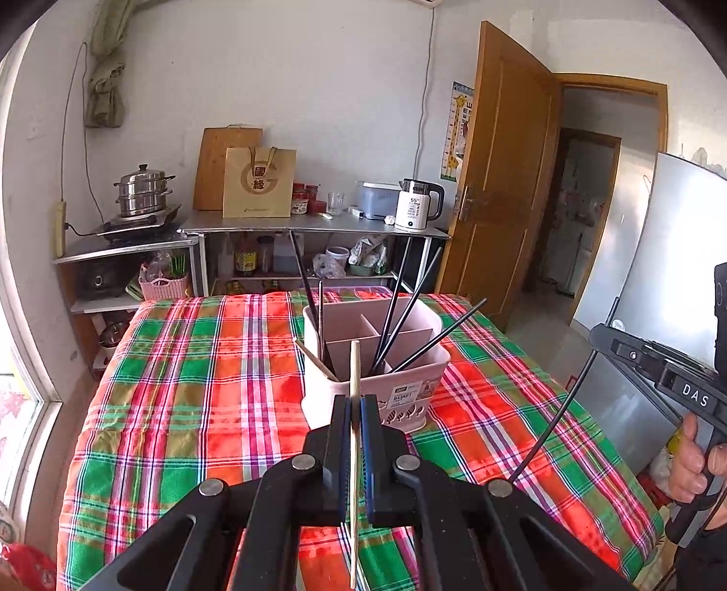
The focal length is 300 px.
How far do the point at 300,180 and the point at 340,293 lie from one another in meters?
1.055

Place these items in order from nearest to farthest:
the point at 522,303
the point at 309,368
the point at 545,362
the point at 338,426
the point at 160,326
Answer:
the point at 338,426 < the point at 309,368 < the point at 160,326 < the point at 545,362 < the point at 522,303

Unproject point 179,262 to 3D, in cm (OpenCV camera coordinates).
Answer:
(-75.7, -15.4, 106.2)

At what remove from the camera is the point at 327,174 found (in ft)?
4.978

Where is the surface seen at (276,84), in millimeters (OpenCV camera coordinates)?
(-434, -1109, 1215)

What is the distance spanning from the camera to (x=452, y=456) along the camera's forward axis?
0.313 metres

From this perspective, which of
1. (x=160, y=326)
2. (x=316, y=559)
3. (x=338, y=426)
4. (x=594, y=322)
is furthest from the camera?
(x=594, y=322)

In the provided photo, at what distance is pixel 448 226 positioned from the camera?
1.553m

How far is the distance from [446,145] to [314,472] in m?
1.947

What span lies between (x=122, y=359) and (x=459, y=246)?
1.462 m

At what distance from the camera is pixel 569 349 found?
82.04 inches

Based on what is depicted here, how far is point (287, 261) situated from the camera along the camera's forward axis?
150.9 centimetres

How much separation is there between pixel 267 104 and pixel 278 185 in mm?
519

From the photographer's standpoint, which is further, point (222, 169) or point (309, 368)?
point (222, 169)

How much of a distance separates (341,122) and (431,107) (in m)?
0.569

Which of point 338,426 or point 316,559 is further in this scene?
point 316,559

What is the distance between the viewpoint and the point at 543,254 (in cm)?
309.7

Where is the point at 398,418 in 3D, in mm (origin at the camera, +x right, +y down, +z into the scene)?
(42, 146, 332)

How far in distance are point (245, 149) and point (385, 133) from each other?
809 millimetres

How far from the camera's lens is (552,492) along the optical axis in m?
0.256

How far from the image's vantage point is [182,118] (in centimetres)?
111.3

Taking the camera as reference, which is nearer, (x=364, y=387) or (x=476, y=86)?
(x=364, y=387)

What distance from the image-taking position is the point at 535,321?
246.3cm
